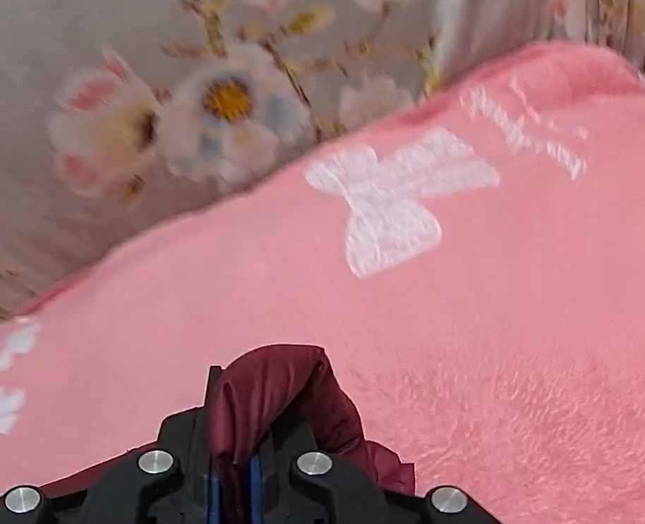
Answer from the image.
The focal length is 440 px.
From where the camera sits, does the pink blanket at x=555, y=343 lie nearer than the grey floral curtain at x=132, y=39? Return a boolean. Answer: true
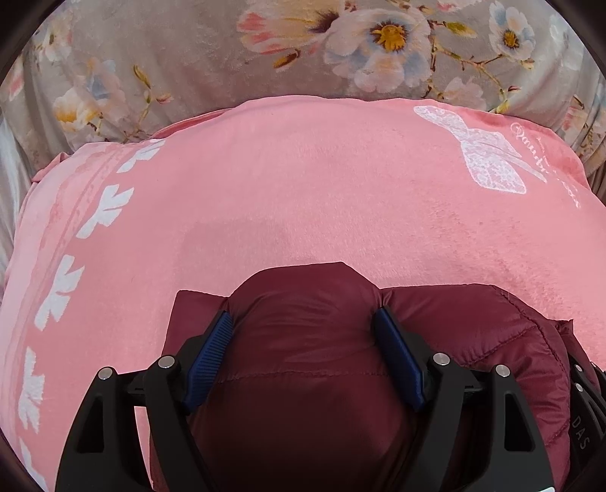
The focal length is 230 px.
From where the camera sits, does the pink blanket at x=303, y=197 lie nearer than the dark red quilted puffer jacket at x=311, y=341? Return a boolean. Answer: false
